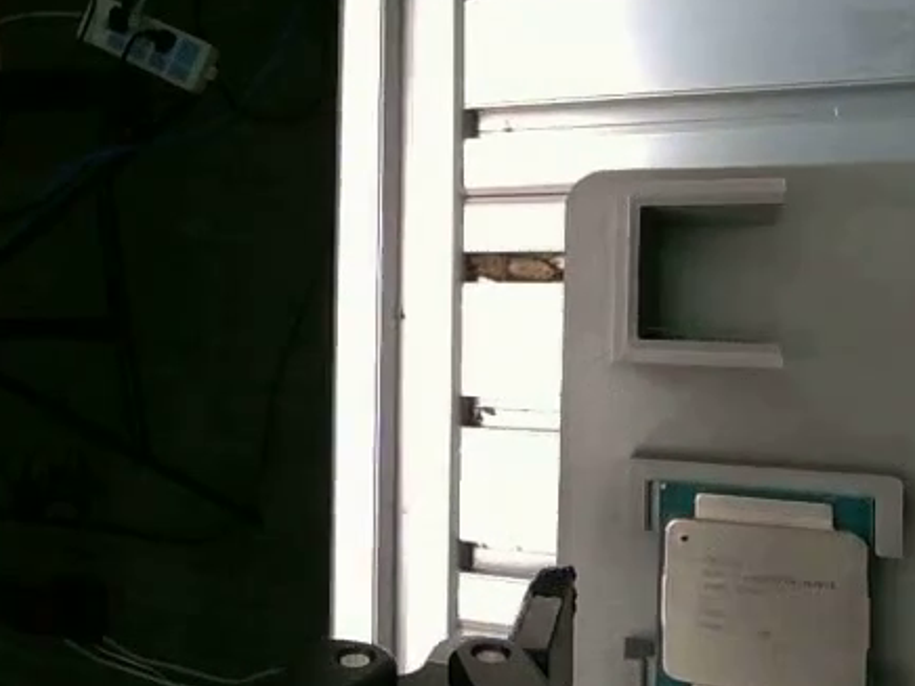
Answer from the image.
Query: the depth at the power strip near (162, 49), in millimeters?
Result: 1153 millimeters.
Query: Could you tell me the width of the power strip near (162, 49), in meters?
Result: 0.073 meters.
